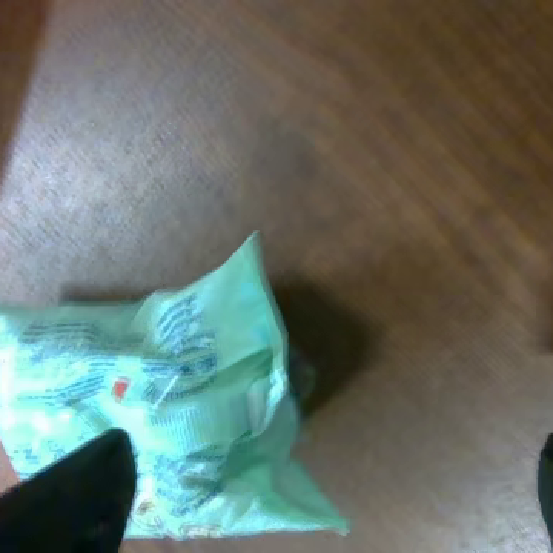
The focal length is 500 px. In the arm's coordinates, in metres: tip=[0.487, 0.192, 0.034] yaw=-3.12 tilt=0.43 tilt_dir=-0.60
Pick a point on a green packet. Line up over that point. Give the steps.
Green packet: at (160, 366)
Where the gripper would land: (387, 382)
Gap right in the picture ≈ -0.044 m
Gap up in the picture ≈ 0.011 m
Picture right, in the arm's axes = (cos(yaw), sin(yaw)) = (cos(-3.12), sin(-3.12)) = (-1.000, -0.022)
Picture up, in the arm's axes = (-sin(yaw), cos(yaw)) = (0.022, -1.000)
Move = gap right × picture right + gap up × picture up = -0.044 × (-1.000, -0.022) + 0.011 × (0.022, -1.000) = (0.044, -0.010) m
Goal = tip + move = (0.487, 0.192) + (0.044, -0.010) = (0.531, 0.182) m
Distance to move = √(0.044² + (-0.010)²) = 0.045 m
Lined up to begin with (within 0.02 m)? 0.045 ≥ 0.02, so no
